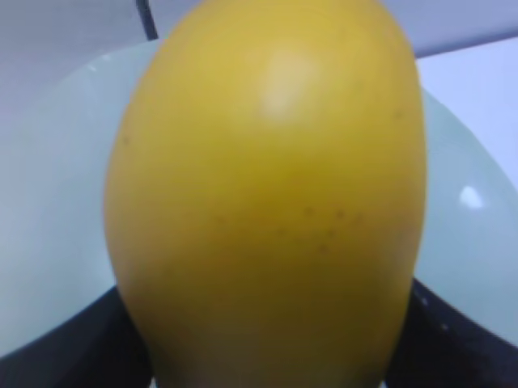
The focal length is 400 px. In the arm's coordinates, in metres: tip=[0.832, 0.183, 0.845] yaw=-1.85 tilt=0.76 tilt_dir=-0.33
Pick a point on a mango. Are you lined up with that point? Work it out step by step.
Mango: at (266, 194)
Where the gripper would land, going straight down: (268, 296)
Error right in the picture ~ -0.006 m
Error up in the picture ~ 0.009 m
Picture right, in the arm's axes = (cos(yaw), sin(yaw)) = (cos(-1.85), sin(-1.85)) = (-0.276, -0.961)
Picture up, in the arm's axes = (-sin(yaw), cos(yaw)) = (0.961, -0.276)
Move = error right * picture right + error up * picture up = -0.006 * (-0.276, -0.961) + 0.009 * (0.961, -0.276) = (0.010, 0.003) m
New position = tip + move = (0.832, 0.183) + (0.010, 0.003) = (0.842, 0.186) m
Distance to move = sqrt(0.010**2 + 0.003**2) = 0.010 m
Lined up (within 0.02 m)? 0.010 < 0.02, so yes
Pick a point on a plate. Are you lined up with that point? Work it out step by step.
Plate: at (57, 202)
Where the gripper would land, going straight down: (268, 296)
Error right in the picture ~ -0.080 m
Error up in the picture ~ 0.036 m
Picture right, in the arm's axes = (cos(yaw), sin(yaw)) = (cos(-1.85), sin(-1.85)) = (-0.276, -0.961)
Picture up, in the arm's axes = (-sin(yaw), cos(yaw)) = (0.961, -0.276)
Move = error right * picture right + error up * picture up = -0.080 * (-0.276, -0.961) + 0.036 * (0.961, -0.276) = (0.057, 0.067) m
New position = tip + move = (0.832, 0.183) + (0.057, 0.067) = (0.889, 0.250) m
Distance to move = sqrt(0.057**2 + 0.067**2) = 0.088 m
Lined up (within 0.02 m)? 0.088 >= 0.02, so no
